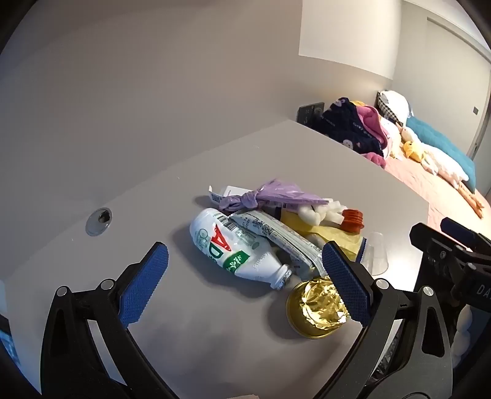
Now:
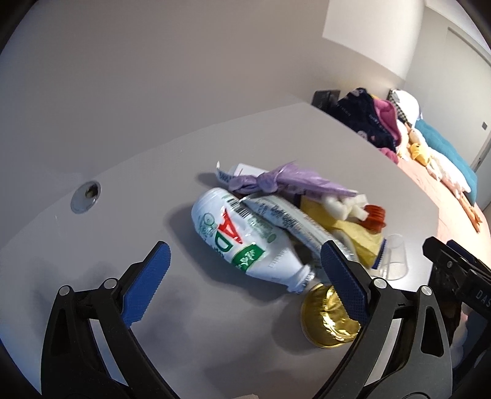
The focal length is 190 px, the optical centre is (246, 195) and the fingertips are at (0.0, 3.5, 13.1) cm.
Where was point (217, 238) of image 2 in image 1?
[210, 248]
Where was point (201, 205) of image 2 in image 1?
[197, 222]
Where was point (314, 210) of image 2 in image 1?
[292, 219]
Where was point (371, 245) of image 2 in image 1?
[350, 245]
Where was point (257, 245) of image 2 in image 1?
[243, 251]
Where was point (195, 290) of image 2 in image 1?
[194, 291]
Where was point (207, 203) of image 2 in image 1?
[202, 220]
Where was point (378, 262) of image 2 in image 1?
[359, 260]
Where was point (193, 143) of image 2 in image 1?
[189, 170]
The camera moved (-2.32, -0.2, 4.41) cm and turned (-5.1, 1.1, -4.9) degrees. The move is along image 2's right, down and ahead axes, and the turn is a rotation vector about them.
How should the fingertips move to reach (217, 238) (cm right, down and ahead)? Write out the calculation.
Same point in image 1: (210, 248)
Lens distortion: small
Corrected for the turn = (210, 248) rotated by (5.1, -1.1, 4.9) degrees = (203, 227)
Disparity in x = 203 - 217 = -14 px
Pixels from centre = 203 - 246 = -43 px
Depth = (focal length × move right - pixels from centre × move ahead) / disparity = (190 × (-2.32) - (-43) × 4.41) / (-14) = (-440.8 - (-189.63)) / (-14) = -251.17 / (-14) = 17.9 cm
Right of the camera ≈ -2.8 cm
Down from the camera ≈ 4.2 cm
From the fingertips = (right, down, depth) - fingertips = (-2.8, 4.2, 17.9) - (0.0, 3.5, 13.1) = (-2.8, 0.7, 4.8) cm
Between the fingers? no
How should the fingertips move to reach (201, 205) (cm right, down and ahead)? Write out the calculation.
Same point in image 1: (197, 222)
Lens distortion: small
Corrected for the turn = (197, 222) rotated by (5.1, -1.1, 4.9) degrees = (192, 201)
Disparity in x = 192 - 201 = -9 px, too small to triangulate
Depth ≈ 19.0 cm
Right of the camera = (x - centre x) × depth / focal length = (201 - 246) × 19.0 / 190 = -4.5 cm
Down from the camera = (y - centre y) × depth / focal length = (205 - 195) × 19.0 / 190 = 1.0 cm
From the fingertips = (right, down, depth) - fingertips = (-4.5, 1.0, 19.0) - (0.0, 3.5, 13.1) = (-4.5, -2.5, 5.9) cm
Between the fingers? no
